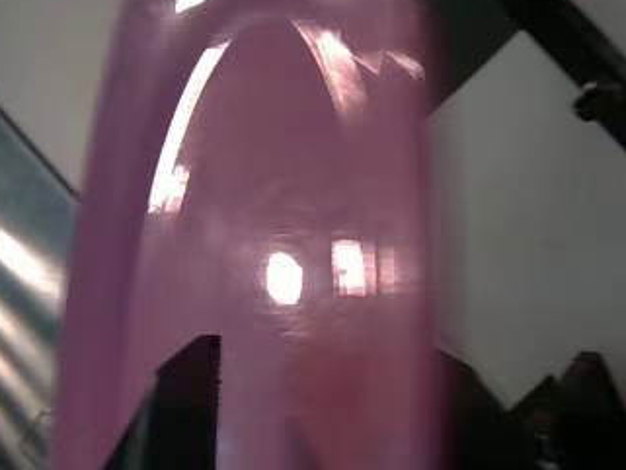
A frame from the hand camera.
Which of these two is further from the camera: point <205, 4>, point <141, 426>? Point <205, 4>.
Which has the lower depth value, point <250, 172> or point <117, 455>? Point <117, 455>.
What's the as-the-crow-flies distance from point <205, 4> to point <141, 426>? Approximately 12.6 cm.
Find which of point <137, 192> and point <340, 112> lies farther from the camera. Point <137, 192>.
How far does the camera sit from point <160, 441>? Approximately 7.9 cm.
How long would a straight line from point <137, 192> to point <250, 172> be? Approximately 6.3 cm.
